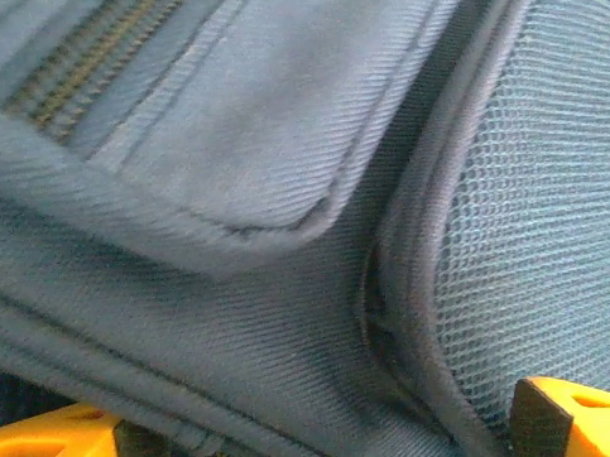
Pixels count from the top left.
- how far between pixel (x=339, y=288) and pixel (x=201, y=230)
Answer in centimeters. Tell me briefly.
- In the real scene, pixel (x=339, y=288) and pixel (x=201, y=230) are separated by 3.6cm, point to point.
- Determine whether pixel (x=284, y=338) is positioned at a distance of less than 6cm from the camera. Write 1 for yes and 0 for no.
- 0
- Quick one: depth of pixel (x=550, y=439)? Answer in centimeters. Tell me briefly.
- Along the camera's viewing axis, pixel (x=550, y=439) is 7.7cm out.
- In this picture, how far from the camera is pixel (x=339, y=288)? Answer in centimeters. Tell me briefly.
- The depth of pixel (x=339, y=288) is 9.3cm.
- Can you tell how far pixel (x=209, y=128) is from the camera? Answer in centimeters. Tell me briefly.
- In this image, the depth of pixel (x=209, y=128) is roughly 6.7cm.
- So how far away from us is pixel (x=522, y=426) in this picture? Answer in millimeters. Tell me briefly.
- Pixel (x=522, y=426) has a depth from the camera of 88mm.
